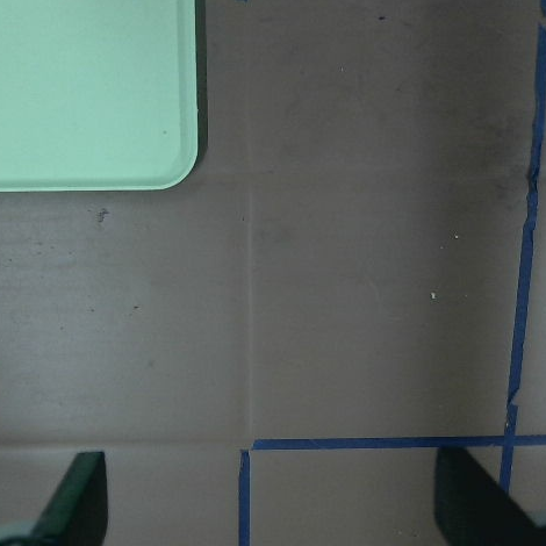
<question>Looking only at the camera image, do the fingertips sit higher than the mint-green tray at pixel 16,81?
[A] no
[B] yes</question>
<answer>[A] no</answer>
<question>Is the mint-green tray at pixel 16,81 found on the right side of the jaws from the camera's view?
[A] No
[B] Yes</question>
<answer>[A] No</answer>
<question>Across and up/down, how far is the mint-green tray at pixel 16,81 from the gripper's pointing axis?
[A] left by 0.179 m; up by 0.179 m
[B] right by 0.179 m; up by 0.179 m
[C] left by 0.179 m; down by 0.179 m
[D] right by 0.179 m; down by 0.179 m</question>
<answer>[A] left by 0.179 m; up by 0.179 m</answer>
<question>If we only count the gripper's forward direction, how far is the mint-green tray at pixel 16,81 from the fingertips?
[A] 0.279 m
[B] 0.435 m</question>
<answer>[A] 0.279 m</answer>
